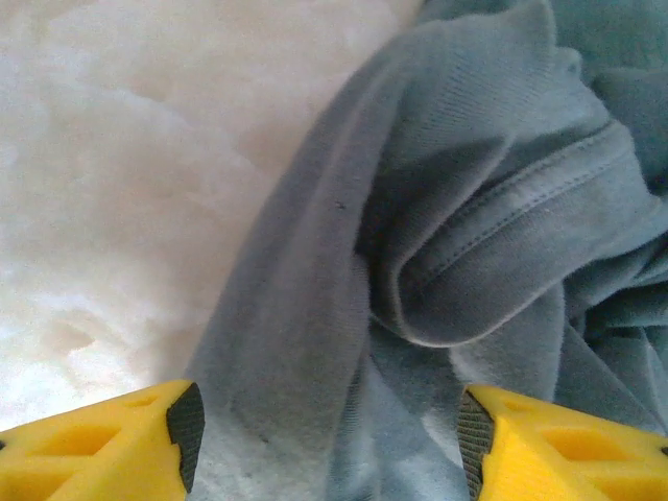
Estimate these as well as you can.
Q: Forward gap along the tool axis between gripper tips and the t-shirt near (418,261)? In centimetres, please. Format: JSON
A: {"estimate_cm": 2.8}
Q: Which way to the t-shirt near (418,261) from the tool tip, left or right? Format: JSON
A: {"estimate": "right"}
